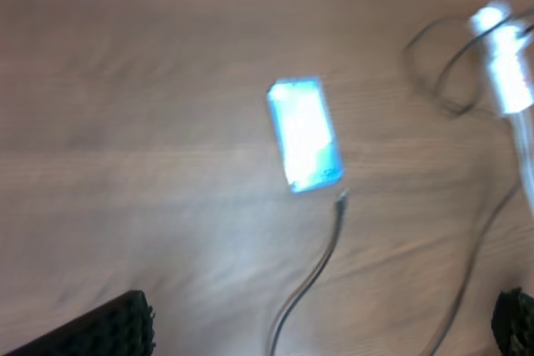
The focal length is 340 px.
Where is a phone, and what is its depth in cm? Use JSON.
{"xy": [296, 95], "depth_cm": 49.9}
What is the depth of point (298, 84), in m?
0.503
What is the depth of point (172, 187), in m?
0.429
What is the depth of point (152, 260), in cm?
40.7
